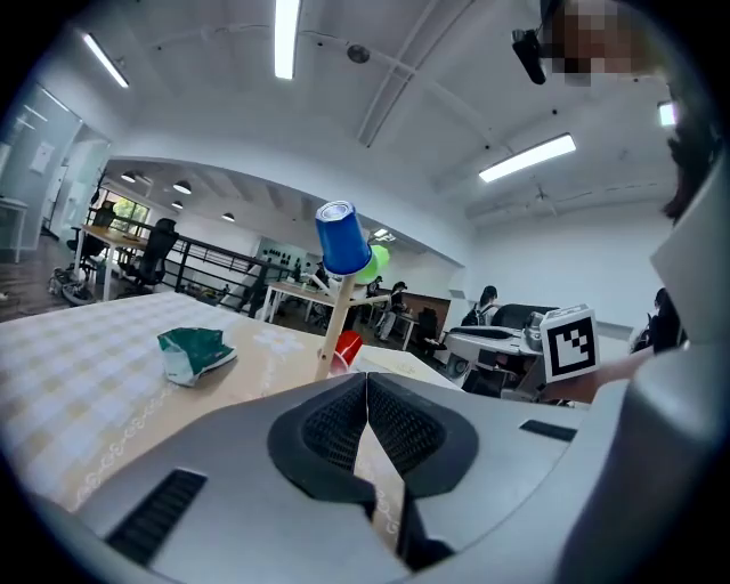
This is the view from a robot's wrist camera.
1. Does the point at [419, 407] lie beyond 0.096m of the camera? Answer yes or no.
No
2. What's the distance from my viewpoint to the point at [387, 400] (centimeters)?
9cm
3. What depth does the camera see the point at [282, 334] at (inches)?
24in
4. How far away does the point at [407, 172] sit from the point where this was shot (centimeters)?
290cm
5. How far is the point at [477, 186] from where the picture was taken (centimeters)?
262cm
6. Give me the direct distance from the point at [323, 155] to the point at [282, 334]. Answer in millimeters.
3047mm
